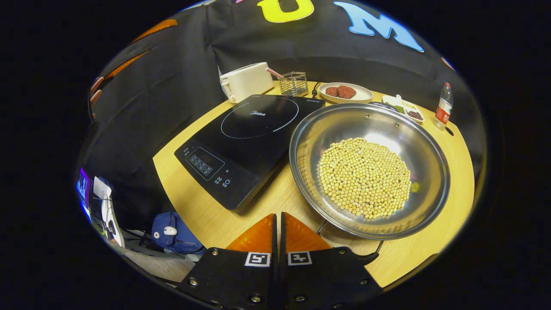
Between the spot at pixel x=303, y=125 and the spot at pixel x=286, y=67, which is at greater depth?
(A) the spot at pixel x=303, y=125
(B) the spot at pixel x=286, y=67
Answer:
(B) the spot at pixel x=286, y=67
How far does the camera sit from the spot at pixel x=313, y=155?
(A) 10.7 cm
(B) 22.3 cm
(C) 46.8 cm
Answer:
(B) 22.3 cm
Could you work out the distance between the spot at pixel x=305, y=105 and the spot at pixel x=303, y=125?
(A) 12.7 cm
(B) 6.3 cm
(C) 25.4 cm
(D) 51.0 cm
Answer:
(A) 12.7 cm
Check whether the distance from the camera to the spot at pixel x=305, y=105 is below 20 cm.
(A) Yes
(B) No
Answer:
(B) No
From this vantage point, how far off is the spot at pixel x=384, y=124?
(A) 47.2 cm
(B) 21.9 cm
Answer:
(B) 21.9 cm
